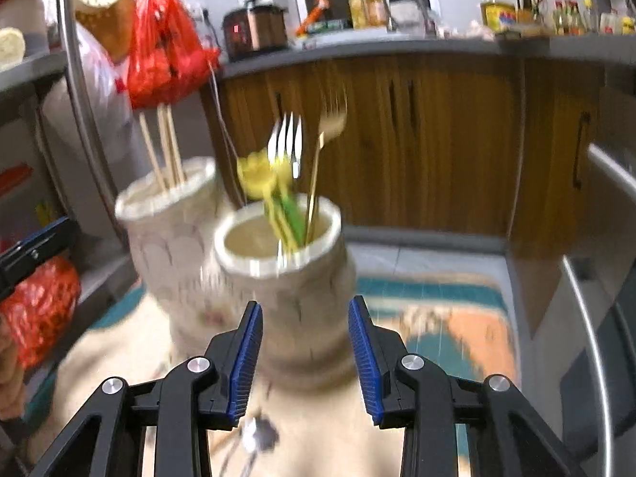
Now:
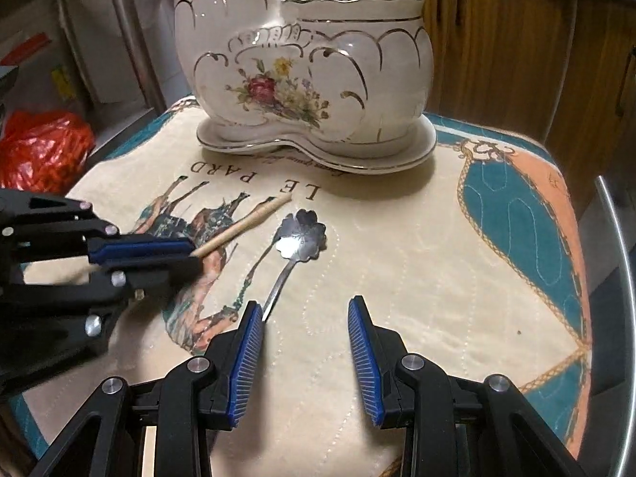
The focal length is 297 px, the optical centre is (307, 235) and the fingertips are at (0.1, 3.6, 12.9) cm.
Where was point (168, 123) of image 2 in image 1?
[145, 299]
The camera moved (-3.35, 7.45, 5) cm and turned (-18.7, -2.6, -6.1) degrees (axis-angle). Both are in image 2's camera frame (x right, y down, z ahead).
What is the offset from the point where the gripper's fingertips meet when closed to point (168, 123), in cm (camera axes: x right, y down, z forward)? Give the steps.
Same point in image 1: (145, 299)
Lens distortion: too large to triangulate
Depth by eye ≈ 28.2 cm
Right of the camera ≈ -15.1 cm
Down from the camera ≈ -12.2 cm
From the fingertips = (right, down, depth) − fingertips = (-15.1, -12.2, 28.2) − (0.1, 3.6, 12.9) = (-15.2, -15.8, 15.3) cm
Is that point where the fingertips would close? no
